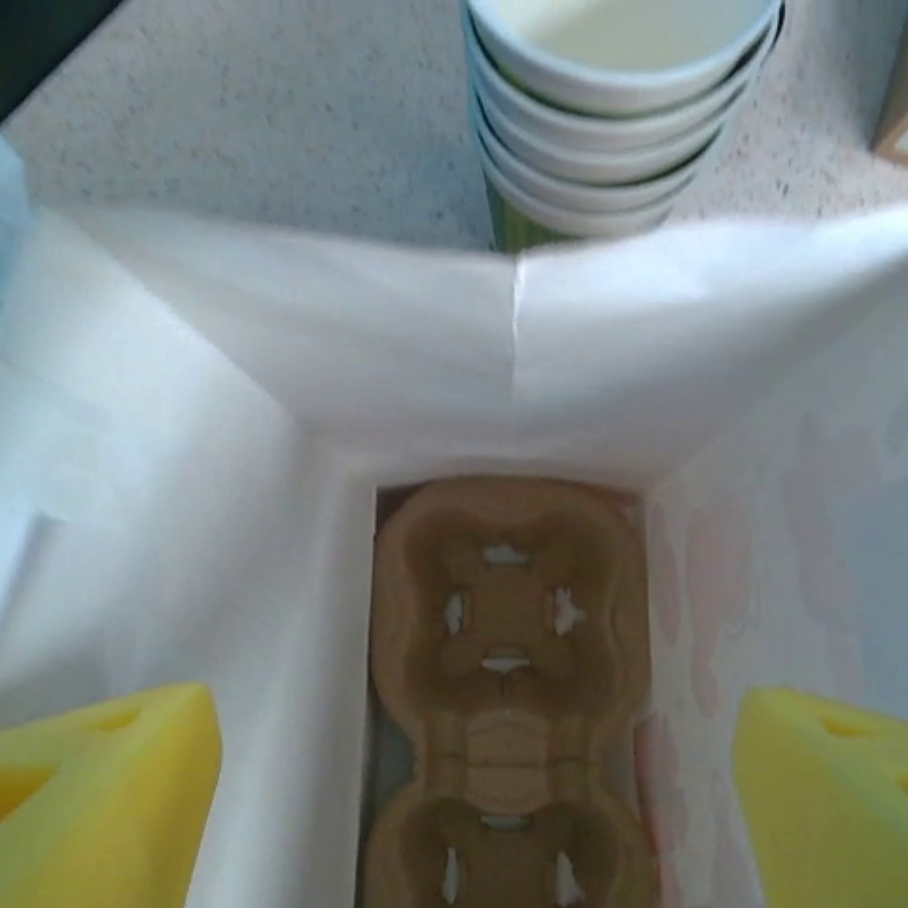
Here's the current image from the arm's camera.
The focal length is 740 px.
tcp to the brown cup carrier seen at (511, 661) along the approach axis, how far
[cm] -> 17.4 cm
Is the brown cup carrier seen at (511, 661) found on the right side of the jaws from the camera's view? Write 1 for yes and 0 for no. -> 1
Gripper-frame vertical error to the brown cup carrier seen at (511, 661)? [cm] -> down by 15.1 cm
